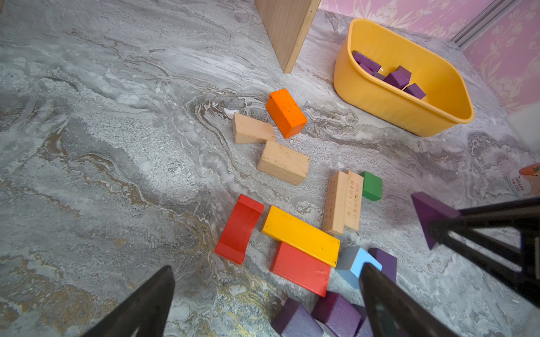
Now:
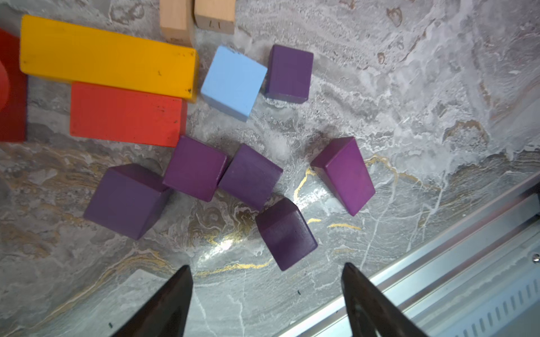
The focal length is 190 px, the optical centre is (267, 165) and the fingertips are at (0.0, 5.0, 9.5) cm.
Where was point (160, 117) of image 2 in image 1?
[318, 274]
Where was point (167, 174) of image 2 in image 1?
[328, 317]
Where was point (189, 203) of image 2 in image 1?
out of view
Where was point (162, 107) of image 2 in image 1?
[321, 268]
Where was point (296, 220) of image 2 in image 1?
out of view
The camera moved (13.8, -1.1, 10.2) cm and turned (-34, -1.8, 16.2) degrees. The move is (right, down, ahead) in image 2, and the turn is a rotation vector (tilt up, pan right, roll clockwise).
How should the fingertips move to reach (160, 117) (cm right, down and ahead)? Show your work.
Same point in image 1: (318, 274)
Lens distortion: small
With the camera's turn undone = (318, 274) rotated by (34, 1.8, -16.2) degrees = (329, 136)
Disparity in x = 329 - 160 = 169 px
Pixels from centre = 329 - 267 = 62 px
Depth = (focal length × move right - pixels from centre × move ahead) / disparity = (190 × 13.8 - 62 × 10.2) / 169 = (2622 - 632.4) / 169 = 1989.6 / 169 = 11.8 cm
Right of the camera ≈ -6.7 cm
Down from the camera ≈ -2.8 cm
From the fingertips = (right, down, depth) - fingertips = (-6.7, -2.8, 11.8) - (0.0, 5.0, 9.5) = (-6.7, -7.8, 2.3) cm
Is that point where the fingertips would close? no
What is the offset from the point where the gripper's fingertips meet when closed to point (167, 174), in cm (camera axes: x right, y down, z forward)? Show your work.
Same point in image 1: (328, 317)
Lens distortion: small
With the camera's turn undone = (328, 317) rotated by (34, 1.8, -16.2) degrees = (340, 164)
Disparity in x = 340 - 167 = 173 px
Pixels from centre = 340 - 267 = 73 px
Depth = (focal length × move right - pixels from centre × move ahead) / disparity = (190 × 13.8 - 73 × 10.2) / 173 = (2622 - 744.6) / 173 = 1877.4 / 173 = 10.9 cm
Right of the camera = (x - centre x) × depth / focal length = (167 - 267) × 10.9 / 190 = -5.7 cm
Down from the camera = (y - centre y) × depth / focal length = (174 - 165) × 10.9 / 190 = 0.5 cm
From the fingertips = (right, down, depth) - fingertips = (-5.7, 0.5, 10.9) - (0.0, 5.0, 9.5) = (-5.7, -4.5, 1.4) cm
Is that point where the fingertips would close? no
